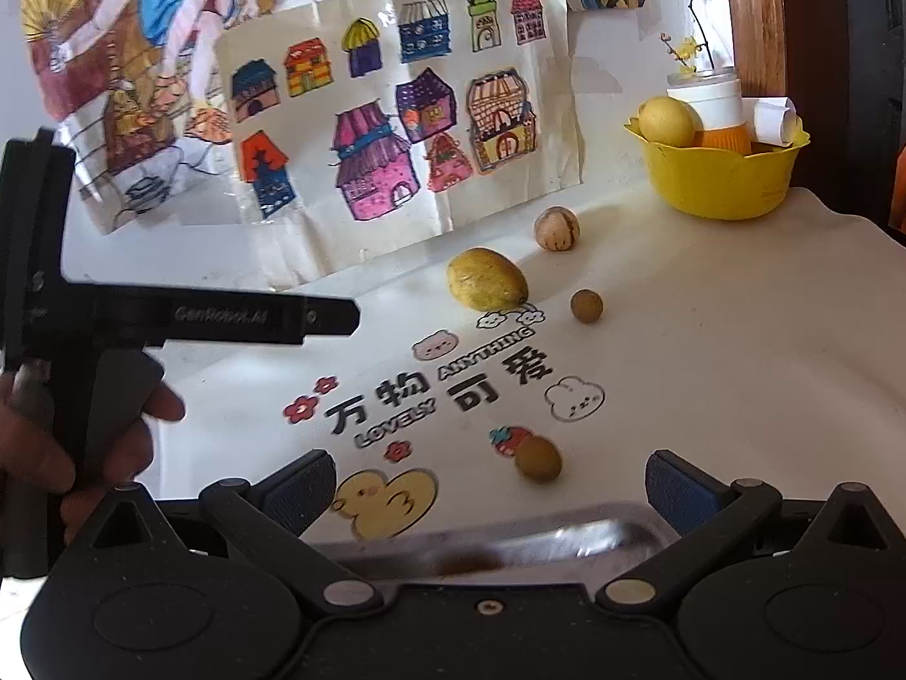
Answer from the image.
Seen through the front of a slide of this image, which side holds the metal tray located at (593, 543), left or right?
right
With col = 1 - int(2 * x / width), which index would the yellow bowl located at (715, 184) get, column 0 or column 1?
column 0
